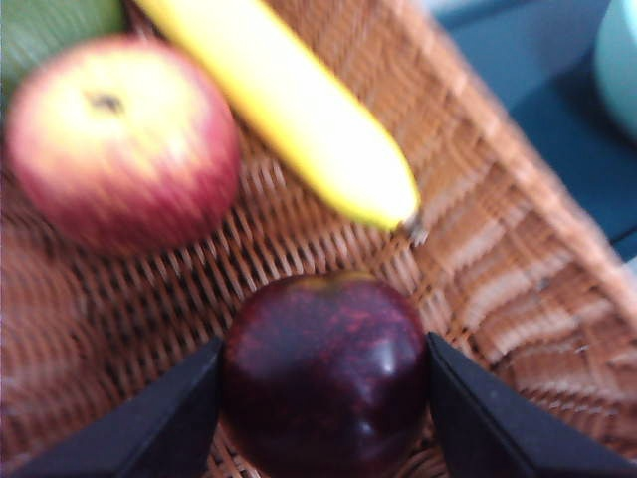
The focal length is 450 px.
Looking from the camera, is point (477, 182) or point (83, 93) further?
point (477, 182)

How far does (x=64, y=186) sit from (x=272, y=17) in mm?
111

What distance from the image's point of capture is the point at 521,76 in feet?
0.807

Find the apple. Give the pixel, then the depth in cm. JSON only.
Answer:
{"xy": [119, 140], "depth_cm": 13.1}

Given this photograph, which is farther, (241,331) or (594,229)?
(594,229)

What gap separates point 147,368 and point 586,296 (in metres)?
0.156

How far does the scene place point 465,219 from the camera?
0.172m

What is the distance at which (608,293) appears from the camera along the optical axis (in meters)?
0.140

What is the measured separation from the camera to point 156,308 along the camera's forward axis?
0.590 feet

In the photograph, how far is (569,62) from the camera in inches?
9.95

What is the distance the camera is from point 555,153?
230 millimetres

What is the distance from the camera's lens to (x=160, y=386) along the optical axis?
0.306 ft

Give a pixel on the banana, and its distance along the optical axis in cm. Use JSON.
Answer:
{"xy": [289, 110], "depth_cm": 17.1}

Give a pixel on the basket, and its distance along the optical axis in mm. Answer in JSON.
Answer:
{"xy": [498, 259], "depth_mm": 165}

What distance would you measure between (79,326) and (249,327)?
9.1cm

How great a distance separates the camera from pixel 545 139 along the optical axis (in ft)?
0.763

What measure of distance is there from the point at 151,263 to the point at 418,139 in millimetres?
119

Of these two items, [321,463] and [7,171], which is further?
[7,171]

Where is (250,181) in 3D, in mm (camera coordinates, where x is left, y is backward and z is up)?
(34, -202, 26)

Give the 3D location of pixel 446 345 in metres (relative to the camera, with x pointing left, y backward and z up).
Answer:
(-0.030, -0.112, -0.026)

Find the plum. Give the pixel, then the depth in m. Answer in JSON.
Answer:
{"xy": [324, 374], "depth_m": 0.100}
